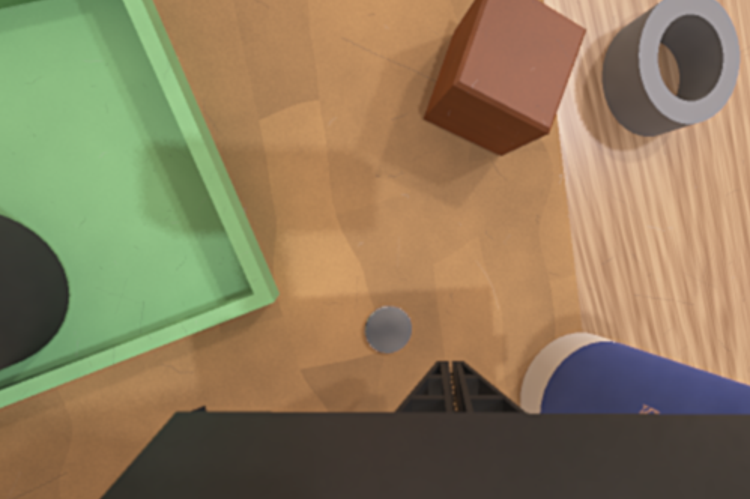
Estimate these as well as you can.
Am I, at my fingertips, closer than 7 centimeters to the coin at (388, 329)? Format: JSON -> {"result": true}
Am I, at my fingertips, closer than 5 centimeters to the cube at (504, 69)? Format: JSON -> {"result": false}
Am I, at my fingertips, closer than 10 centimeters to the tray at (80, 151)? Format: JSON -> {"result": false}
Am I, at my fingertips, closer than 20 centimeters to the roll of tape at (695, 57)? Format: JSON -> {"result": true}
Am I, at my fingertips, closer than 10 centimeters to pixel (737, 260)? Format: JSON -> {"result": false}
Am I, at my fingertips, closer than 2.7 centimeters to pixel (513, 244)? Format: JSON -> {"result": false}
